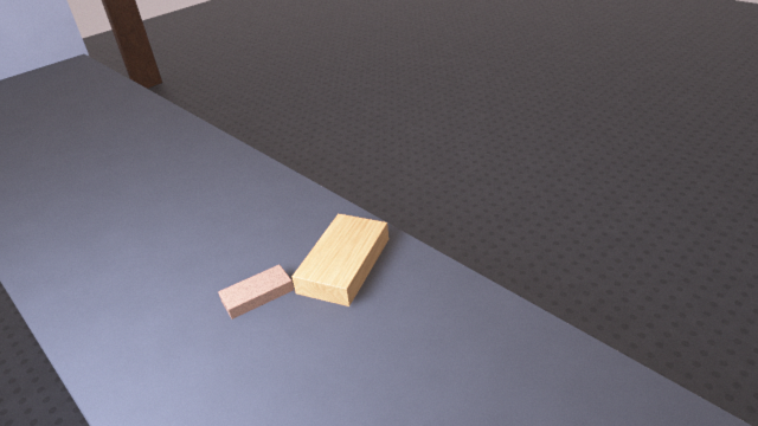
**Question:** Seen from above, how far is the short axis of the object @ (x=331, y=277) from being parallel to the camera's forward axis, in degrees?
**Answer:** 68°

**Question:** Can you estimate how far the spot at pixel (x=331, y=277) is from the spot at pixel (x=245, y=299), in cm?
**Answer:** 12.6 cm

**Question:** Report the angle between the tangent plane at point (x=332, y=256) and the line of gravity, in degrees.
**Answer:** 90°

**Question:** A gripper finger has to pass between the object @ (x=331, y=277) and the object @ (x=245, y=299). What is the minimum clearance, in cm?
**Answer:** 0.6 cm

